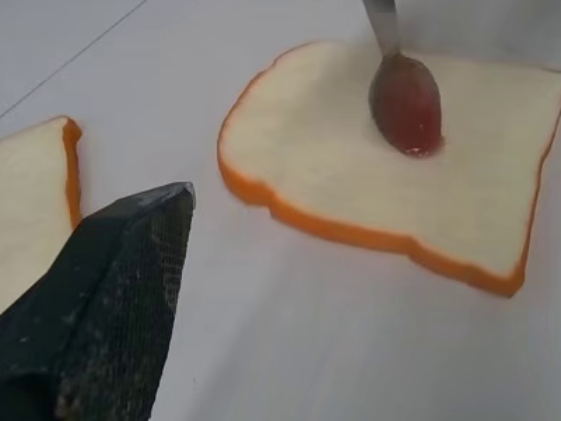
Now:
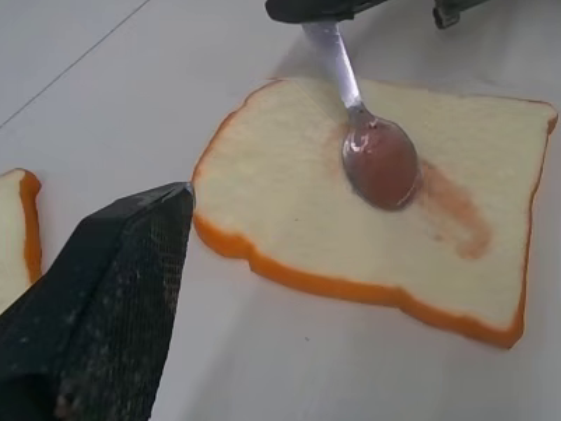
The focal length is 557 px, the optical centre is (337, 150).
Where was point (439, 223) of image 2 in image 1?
[452, 178]
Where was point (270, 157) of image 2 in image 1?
[295, 113]
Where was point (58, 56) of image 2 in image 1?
[101, 16]
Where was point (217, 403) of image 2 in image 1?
[234, 331]
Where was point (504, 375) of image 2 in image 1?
[504, 320]
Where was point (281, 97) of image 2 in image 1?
[309, 58]
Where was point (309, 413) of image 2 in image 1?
[318, 344]
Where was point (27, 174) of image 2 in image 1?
[69, 121]
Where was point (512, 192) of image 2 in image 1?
[525, 153]
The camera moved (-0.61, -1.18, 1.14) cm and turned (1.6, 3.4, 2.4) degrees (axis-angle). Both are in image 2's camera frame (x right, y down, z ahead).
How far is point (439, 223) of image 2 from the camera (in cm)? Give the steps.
Match in image 1: (452, 178)
Lens distortion: small
Corrected for the turn = (452, 178) rotated by (-1.6, -3.4, -2.4) degrees = (419, 189)
Shift in y = 189 - 223 = -34 px
Pixels from centre = 189 - 150 = 39 px
Depth = (focal length * move down - pixels from centre * move ahead) / shift = (557 * (-1.18) - 39 * 1.14) / (-34) = (-657.26 - 44.46) / (-34) = -701.72 / (-34) = 20.6 cm
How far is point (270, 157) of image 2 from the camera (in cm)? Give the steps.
Match in image 1: (295, 113)
Lens distortion: small
Corrected for the turn = (295, 113) rotated by (-1.6, -3.4, -2.4) degrees = (260, 131)
Shift in y = 131 - 157 = -26 px
Pixels from centre = 131 - 150 = -19 px
Depth = (focal length * move down - pixels from centre * move ahead) / shift = (557 * (-1.18) - (-19) * 1.14) / (-26) = (-657.26 - (-21.66)) / (-26) = -635.6 / (-26) = 24.4 cm
